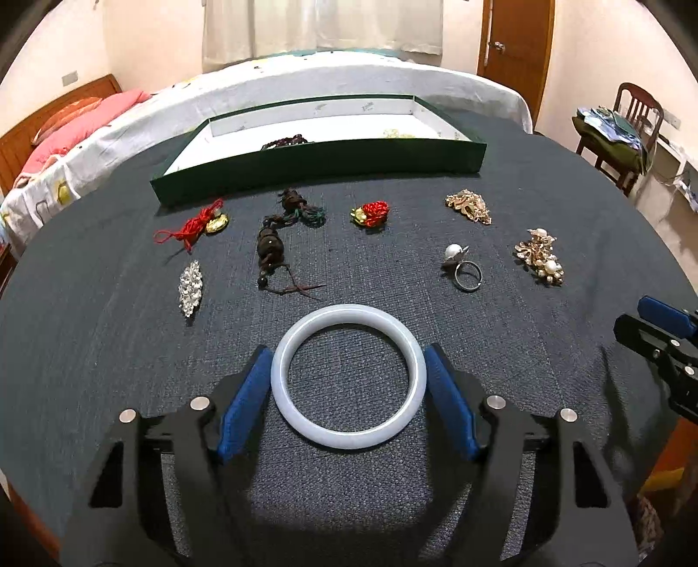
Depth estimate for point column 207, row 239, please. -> About 7.1 inches.
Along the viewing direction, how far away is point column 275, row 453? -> About 3.7 inches.
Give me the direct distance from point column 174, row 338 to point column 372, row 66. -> About 23.8 inches.
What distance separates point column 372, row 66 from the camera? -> About 17.4 inches.
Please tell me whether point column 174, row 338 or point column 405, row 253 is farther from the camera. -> Point column 405, row 253.
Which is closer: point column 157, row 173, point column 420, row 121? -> Point column 157, row 173.
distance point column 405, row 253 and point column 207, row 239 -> About 5.7 inches.
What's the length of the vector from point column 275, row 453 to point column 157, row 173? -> About 10.4 inches.
